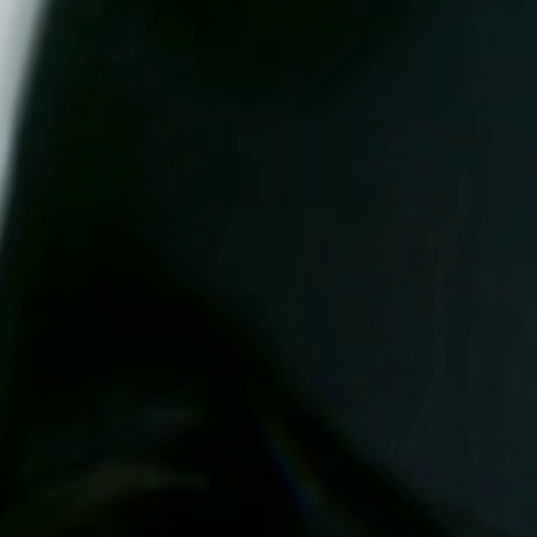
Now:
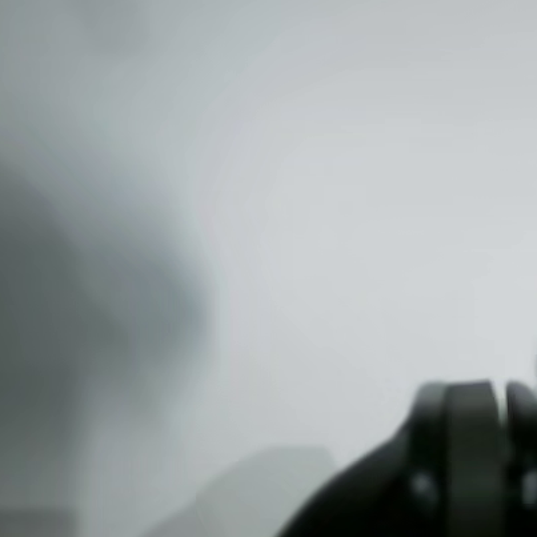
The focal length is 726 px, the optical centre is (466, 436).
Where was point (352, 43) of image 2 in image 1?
out of view
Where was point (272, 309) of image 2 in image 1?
out of view
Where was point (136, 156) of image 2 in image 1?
out of view
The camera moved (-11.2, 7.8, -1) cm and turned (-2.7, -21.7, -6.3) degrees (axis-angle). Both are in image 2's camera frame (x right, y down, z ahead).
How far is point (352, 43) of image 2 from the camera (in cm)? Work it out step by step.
Same point in image 1: out of view, so can't triangulate
Depth by eye ≈ 18.4 cm
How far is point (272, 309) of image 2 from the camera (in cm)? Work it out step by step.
Same point in image 1: out of view, so can't triangulate
Depth by eye ≈ 18.2 cm
